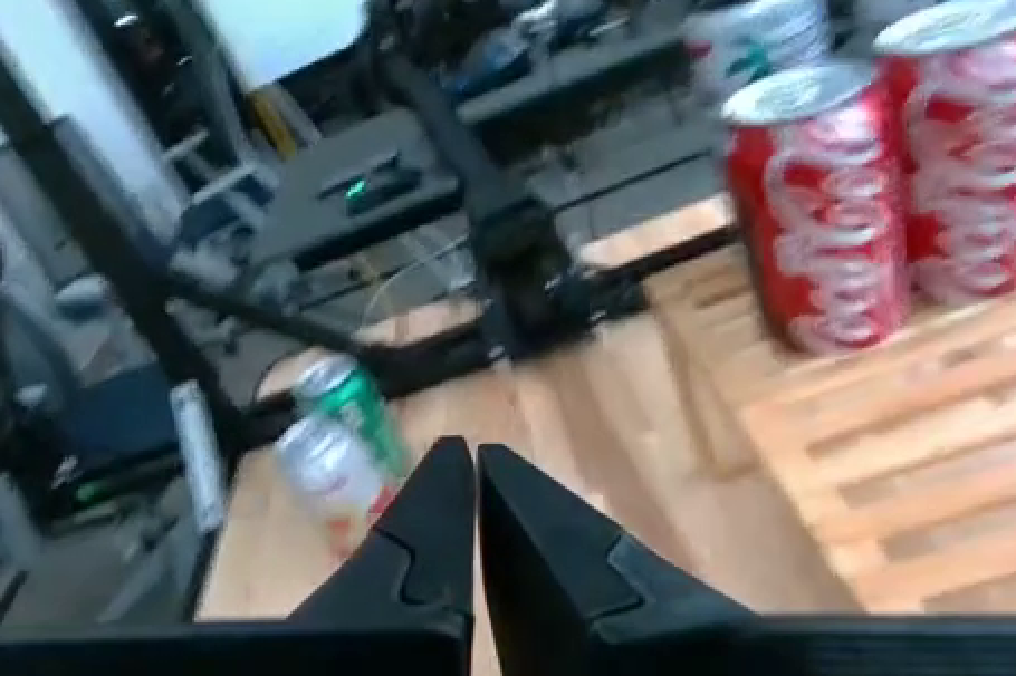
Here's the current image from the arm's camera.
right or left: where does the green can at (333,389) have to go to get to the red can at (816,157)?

right

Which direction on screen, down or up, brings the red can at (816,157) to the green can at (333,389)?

down

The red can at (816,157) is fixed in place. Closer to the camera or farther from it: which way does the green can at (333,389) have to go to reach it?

closer

